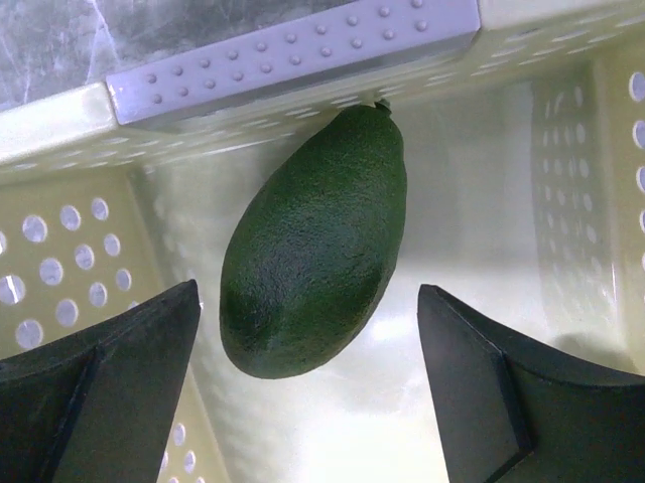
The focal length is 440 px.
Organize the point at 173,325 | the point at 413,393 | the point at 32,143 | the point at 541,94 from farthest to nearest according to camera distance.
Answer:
1. the point at 413,393
2. the point at 541,94
3. the point at 173,325
4. the point at 32,143

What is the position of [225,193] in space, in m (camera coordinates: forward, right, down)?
(0.183, -0.041, -0.020)

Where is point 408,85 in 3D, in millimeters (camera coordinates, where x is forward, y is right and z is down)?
(134, 27, -48)

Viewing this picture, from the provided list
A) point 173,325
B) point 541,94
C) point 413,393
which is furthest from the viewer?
point 413,393

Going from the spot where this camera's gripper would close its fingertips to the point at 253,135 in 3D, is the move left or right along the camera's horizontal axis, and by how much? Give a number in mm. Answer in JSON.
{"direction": "left", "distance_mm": 22}

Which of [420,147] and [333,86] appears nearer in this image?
[333,86]

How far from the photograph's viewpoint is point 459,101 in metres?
0.162

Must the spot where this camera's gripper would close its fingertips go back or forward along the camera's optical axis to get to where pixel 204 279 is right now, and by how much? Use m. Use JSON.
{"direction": "forward", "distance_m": 0.046}

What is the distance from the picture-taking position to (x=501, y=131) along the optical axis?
163 mm

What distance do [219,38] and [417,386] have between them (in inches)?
6.61

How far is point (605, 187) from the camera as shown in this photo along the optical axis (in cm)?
16.2

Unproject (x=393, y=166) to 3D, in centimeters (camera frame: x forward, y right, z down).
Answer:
(13.9, 2.3, -2.4)

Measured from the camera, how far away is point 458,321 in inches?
4.14

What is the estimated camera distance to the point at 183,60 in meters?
0.092

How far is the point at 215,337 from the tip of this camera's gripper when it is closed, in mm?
74

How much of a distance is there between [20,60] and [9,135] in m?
0.109

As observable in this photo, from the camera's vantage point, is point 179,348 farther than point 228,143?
No

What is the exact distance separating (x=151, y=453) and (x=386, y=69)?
0.366 ft

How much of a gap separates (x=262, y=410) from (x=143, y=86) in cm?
16.3

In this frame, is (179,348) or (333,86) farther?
(179,348)

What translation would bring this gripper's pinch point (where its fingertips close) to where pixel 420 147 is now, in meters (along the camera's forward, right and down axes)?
(0.019, 0.043, -0.054)

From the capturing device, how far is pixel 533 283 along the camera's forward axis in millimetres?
176

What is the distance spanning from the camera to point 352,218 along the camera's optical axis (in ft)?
0.421

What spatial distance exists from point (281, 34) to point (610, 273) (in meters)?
0.157

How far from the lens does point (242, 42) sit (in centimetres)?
8.9

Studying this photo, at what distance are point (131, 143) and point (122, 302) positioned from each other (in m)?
0.076

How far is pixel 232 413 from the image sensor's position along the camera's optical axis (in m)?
0.212
